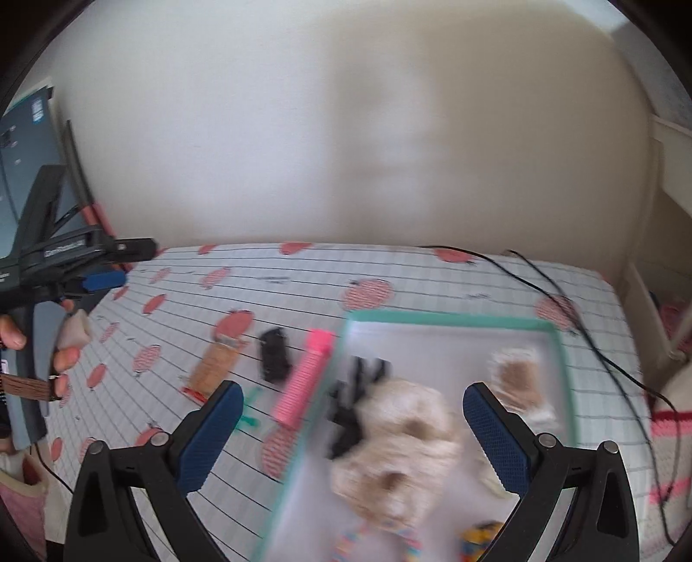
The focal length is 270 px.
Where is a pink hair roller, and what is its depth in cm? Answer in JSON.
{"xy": [303, 377], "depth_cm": 24.3}
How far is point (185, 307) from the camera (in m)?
0.427
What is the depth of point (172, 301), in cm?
45.4
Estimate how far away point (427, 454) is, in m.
0.146
